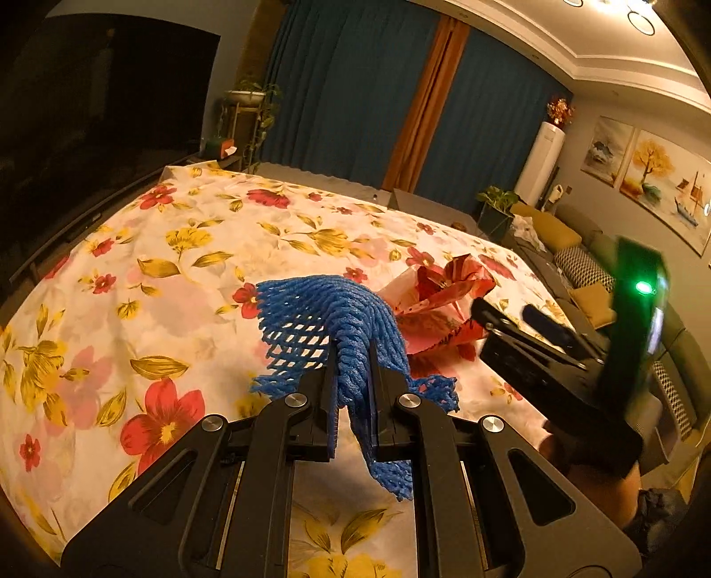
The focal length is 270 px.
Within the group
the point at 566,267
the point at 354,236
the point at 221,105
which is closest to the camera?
the point at 354,236

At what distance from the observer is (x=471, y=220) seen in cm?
180.8

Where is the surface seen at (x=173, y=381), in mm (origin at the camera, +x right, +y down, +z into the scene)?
(-127, 70, 151)

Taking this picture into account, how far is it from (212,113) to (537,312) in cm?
229.4

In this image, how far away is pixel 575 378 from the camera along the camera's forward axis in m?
0.104

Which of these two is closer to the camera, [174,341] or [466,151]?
[174,341]

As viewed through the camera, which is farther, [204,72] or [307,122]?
[307,122]

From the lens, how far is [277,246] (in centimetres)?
31.7

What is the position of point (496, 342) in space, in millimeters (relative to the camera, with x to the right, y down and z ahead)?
(83, 34, 138)

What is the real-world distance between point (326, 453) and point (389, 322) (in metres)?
0.084

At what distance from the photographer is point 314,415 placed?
0.240 feet

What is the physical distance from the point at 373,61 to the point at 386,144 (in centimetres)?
104.1

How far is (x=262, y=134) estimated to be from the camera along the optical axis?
1.858 m

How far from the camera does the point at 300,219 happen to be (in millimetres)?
388

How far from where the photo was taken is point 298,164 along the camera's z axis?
294.7 cm

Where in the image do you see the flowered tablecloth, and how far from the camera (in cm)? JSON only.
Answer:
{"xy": [178, 249], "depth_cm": 25.9}

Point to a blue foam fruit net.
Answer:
(325, 311)

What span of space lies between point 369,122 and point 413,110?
1.721ft

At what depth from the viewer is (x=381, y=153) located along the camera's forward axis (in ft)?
9.421
